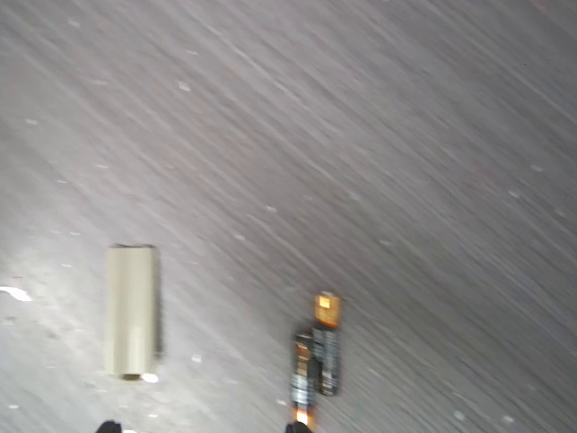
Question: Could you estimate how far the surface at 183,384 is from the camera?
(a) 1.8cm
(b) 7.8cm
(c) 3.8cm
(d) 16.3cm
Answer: d

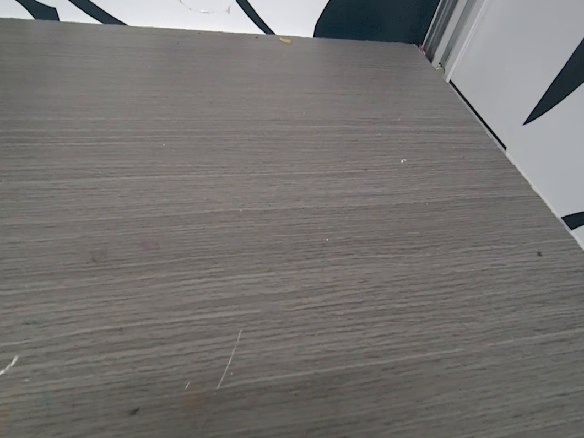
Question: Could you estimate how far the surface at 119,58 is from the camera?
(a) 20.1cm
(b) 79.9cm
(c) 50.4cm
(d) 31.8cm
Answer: d

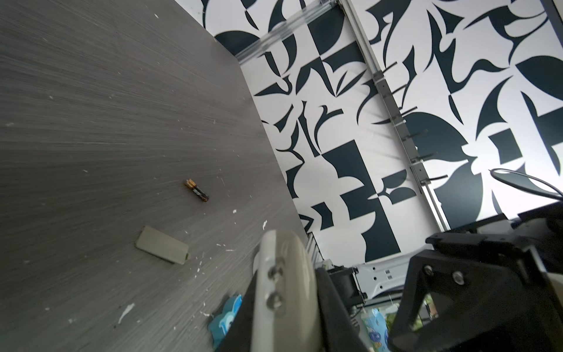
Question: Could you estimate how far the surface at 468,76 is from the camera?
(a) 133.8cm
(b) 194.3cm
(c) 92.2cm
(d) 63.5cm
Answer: d

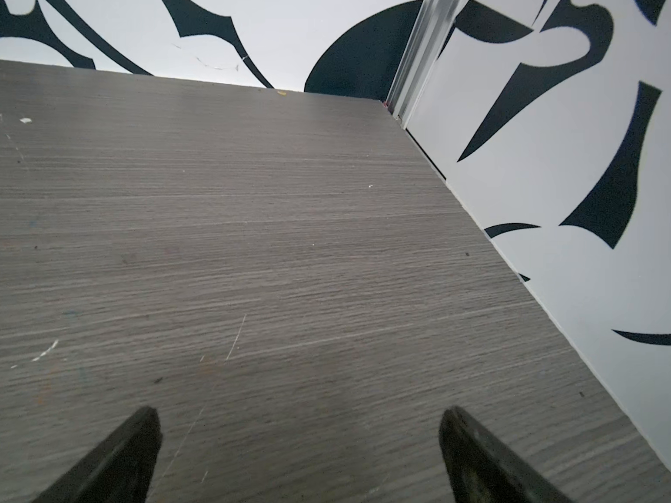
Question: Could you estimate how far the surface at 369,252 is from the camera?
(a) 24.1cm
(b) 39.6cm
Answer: a

